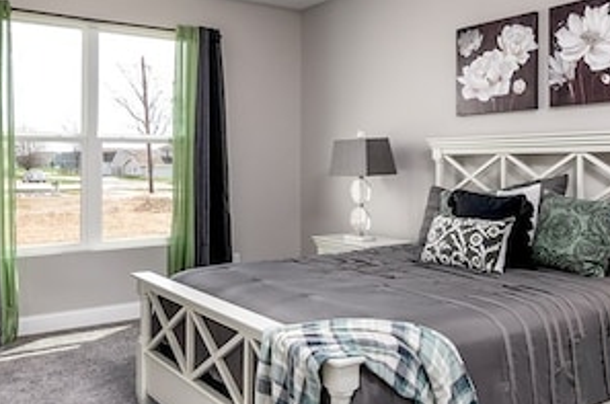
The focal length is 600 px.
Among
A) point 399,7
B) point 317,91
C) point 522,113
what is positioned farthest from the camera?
point 317,91

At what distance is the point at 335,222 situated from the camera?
5220mm

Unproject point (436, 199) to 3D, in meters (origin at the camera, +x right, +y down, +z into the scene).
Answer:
(0.81, -0.02, 3.78)

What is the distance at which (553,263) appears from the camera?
299cm

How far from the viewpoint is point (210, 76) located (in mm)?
4811

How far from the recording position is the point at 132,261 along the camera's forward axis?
15.2 feet

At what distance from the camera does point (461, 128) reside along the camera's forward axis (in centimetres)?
414

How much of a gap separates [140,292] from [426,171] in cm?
235

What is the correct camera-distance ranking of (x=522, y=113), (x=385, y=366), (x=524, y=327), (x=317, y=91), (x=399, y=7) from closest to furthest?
(x=385, y=366) < (x=524, y=327) < (x=522, y=113) < (x=399, y=7) < (x=317, y=91)

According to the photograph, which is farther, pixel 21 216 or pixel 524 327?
pixel 21 216

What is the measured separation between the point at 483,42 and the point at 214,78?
209 centimetres

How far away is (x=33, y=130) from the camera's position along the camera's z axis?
4.23 m

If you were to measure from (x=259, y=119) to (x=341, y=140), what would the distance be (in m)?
1.00

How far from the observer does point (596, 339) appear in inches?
95.5

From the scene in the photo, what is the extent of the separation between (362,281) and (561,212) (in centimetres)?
113

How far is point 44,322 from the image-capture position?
423cm

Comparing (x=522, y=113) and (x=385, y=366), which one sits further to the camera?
(x=522, y=113)

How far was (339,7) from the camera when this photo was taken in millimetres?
5096

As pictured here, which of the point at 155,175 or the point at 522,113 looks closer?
the point at 522,113

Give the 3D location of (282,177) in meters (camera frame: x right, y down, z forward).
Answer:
(-0.21, -0.23, 5.45)

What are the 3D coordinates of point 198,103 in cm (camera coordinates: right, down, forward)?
(-86, -79, 476)

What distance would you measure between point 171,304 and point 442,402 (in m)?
1.43

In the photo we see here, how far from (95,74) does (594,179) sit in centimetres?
344
